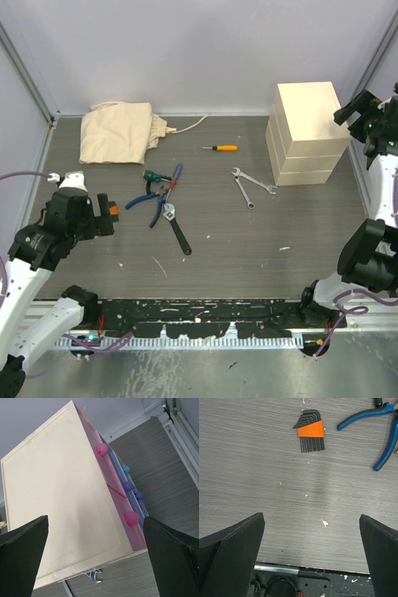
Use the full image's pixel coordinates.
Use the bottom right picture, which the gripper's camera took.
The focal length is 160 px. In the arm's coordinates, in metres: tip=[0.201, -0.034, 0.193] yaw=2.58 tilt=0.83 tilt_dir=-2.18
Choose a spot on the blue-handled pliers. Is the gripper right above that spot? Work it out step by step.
Blue-handled pliers: at (395, 434)
Going straight down, the gripper lands at: (307, 501)
Gap right in the image ≈ 0.167 m
Gap up in the image ≈ 0.131 m
Image right, in the arm's axes = (cos(yaw), sin(yaw)) = (cos(2.58), sin(2.58)) = (-0.846, 0.533)
Image up, in the arm's axes = (-sin(yaw), cos(yaw)) = (-0.533, -0.846)
Move = gap right × image right + gap up × image up = 0.167 × (-0.846, 0.533) + 0.131 × (-0.533, -0.846) = (-0.211, -0.022) m
Goal = tip + move = (0.201, -0.034) + (-0.211, -0.022) = (-0.010, -0.056) m
Distance to move = √((-0.211)² + (-0.022)²) = 0.212 m
Lined up (within 0.02 m)? 0.212 ≥ 0.02, so no
